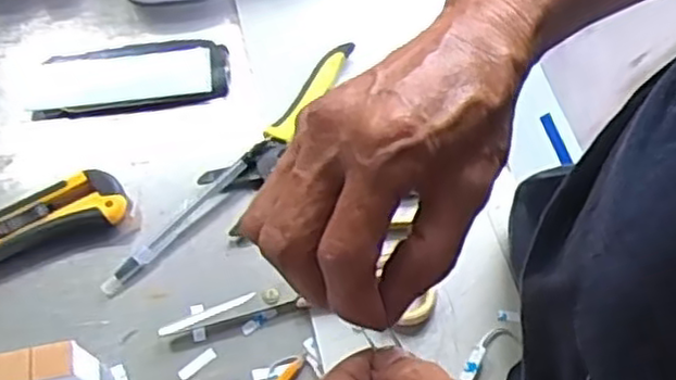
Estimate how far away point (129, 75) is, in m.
0.566
